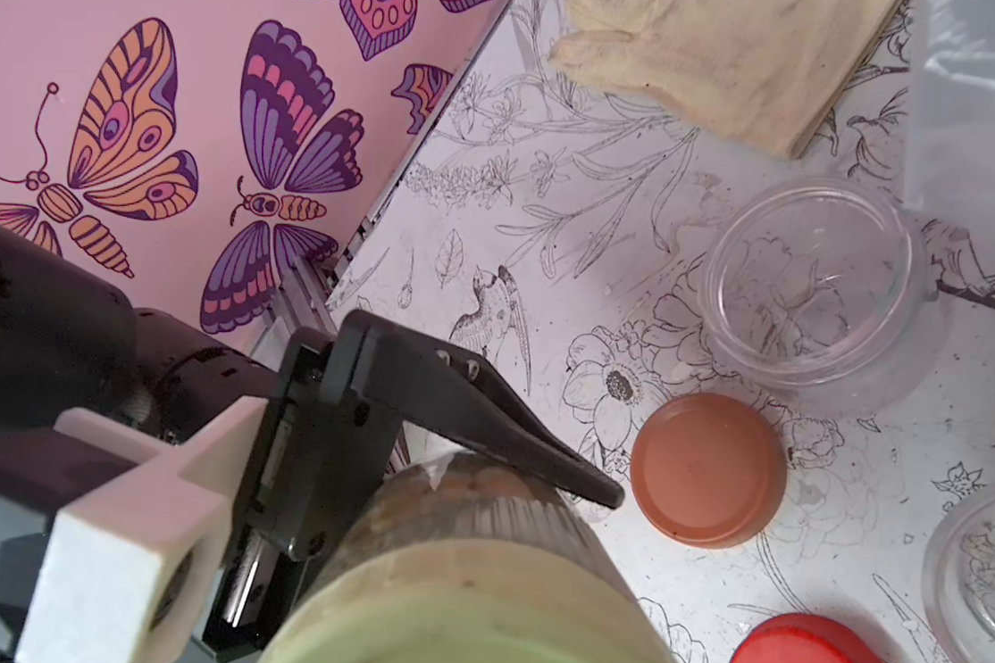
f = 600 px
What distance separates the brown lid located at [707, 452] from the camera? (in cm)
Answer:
33.9 cm
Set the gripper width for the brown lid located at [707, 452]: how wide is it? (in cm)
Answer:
8.3 cm
